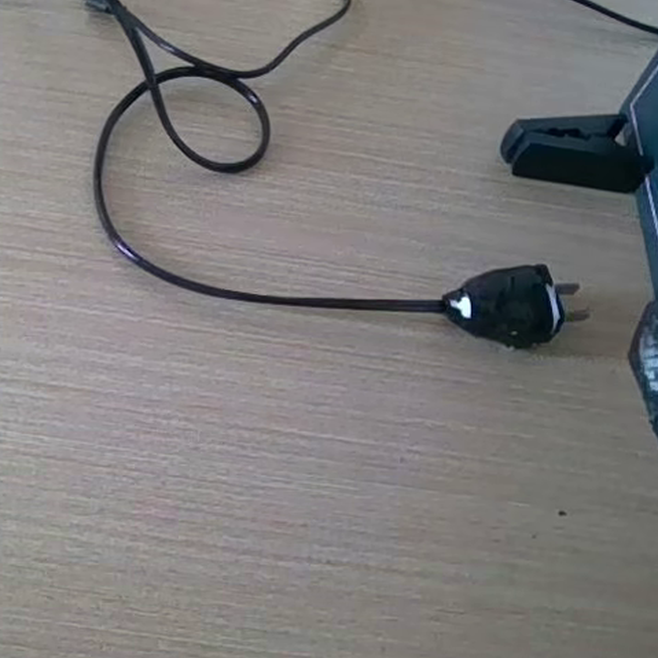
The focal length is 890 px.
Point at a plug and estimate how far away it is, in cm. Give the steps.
Location: (506, 304)
Edge pixels: (502, 270), (525, 346)
Size in the image = √((525 - 502)² + (346 - 270)²) = 79 px
Real size ≈ 3.3 cm
Distance = focal length × real size / size in the image = 890 × 3.3 / 79 = 37.2 cm
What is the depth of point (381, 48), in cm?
45.8
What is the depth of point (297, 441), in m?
0.33
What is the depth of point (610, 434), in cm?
35.3
